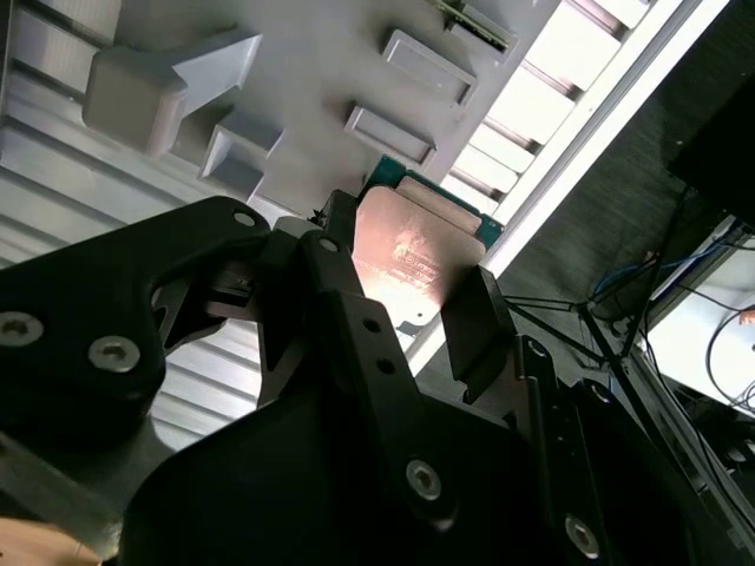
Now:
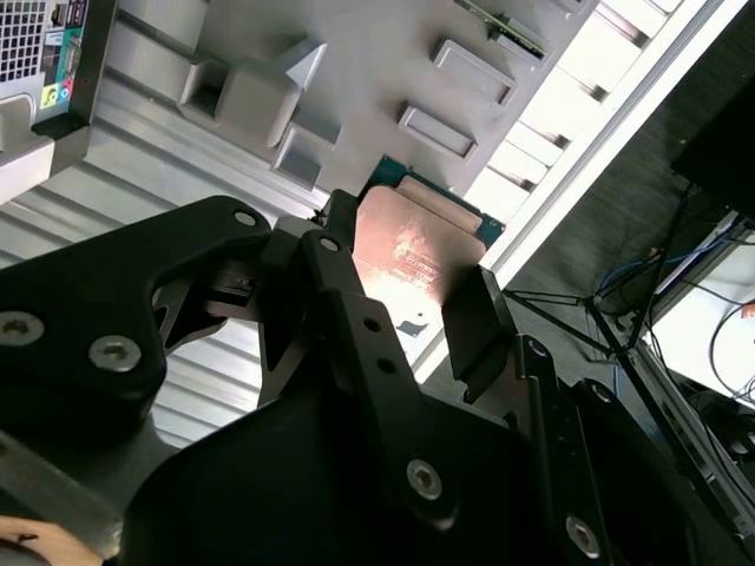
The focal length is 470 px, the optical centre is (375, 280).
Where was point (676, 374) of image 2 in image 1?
[671, 381]
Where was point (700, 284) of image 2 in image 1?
[696, 290]
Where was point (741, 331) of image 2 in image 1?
[739, 338]
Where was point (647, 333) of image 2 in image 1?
[641, 339]
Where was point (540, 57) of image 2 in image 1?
[502, 50]
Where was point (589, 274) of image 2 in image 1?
[583, 278]
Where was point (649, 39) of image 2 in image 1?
[629, 30]
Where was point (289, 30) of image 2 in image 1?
[217, 17]
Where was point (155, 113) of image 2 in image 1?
[76, 114]
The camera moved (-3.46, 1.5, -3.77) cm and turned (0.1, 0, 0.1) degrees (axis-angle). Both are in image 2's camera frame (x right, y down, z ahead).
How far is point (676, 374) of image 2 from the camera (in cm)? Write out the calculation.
Same point in image 1: (671, 381)
Lens distortion: small
Corrected for the turn = (671, 381) rotated by (-0.1, 0, -0.1) degrees = (671, 381)
Parallax in y = 381 - 374 = 7 px, too small to triangulate
Depth by eye: about 145.1 cm
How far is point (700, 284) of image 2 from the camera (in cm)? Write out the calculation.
Same point in image 1: (696, 290)
Lens distortion: small
Corrected for the turn = (696, 290) rotated by (-0.1, 0, -0.1) degrees = (696, 290)
Parallax in y = 290 - 284 = 6 px, too small to triangulate
Depth by eye: about 123.2 cm
